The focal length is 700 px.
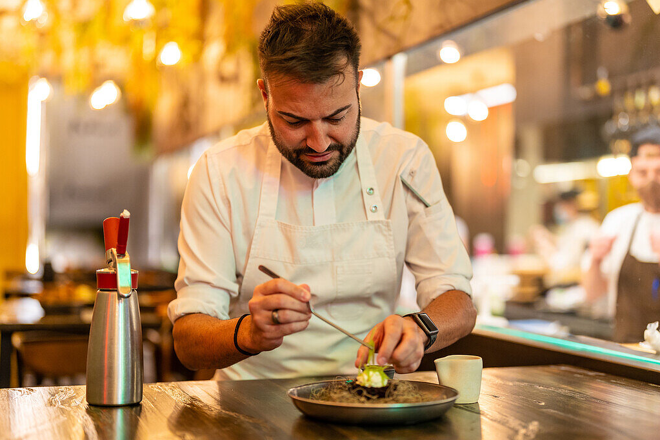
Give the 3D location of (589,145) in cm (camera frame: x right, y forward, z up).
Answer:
(241, 648, 69)

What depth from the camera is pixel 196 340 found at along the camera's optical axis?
1544 mm

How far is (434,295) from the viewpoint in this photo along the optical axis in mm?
1753

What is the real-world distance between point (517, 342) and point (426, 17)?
3.93ft

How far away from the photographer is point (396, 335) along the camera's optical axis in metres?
1.24

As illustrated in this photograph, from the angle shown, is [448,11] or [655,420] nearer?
[655,420]

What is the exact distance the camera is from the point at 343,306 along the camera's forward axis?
5.91ft

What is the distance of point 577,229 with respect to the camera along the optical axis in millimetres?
6277

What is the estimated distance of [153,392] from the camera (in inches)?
55.4

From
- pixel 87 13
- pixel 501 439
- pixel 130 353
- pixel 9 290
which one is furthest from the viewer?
pixel 87 13

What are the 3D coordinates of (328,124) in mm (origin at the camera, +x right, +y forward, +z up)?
(-3, 1601, 218)

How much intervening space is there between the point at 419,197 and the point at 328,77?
18.7 inches

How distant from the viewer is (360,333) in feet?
5.92

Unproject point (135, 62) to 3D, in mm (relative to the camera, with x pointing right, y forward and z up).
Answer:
(-2009, 7293, 1632)

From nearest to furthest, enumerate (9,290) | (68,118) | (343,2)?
(343,2), (9,290), (68,118)

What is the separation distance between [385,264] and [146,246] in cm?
759

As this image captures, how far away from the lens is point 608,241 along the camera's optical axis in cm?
358

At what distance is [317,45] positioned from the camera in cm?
153

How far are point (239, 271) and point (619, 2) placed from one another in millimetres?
1432

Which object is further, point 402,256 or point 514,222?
point 514,222

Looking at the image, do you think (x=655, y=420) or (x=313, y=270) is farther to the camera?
(x=313, y=270)

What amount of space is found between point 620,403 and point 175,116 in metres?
6.36

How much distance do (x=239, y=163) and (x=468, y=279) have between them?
0.66 meters
